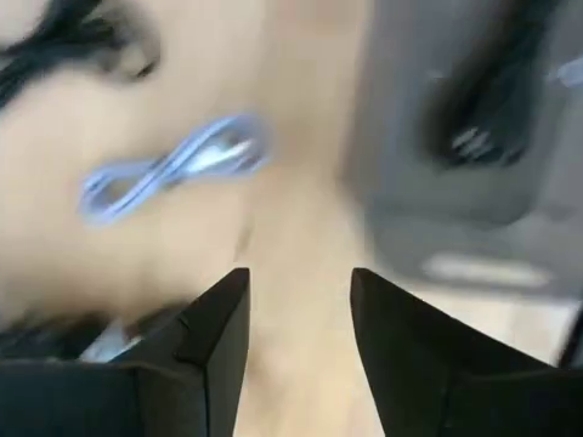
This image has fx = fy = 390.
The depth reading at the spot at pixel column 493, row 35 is 225 millimetres.
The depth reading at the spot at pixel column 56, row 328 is 245 millimetres.
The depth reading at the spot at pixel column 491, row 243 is 264 millimetres.
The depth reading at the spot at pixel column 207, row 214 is 239 millimetres.
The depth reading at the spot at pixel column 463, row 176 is 248 millimetres.
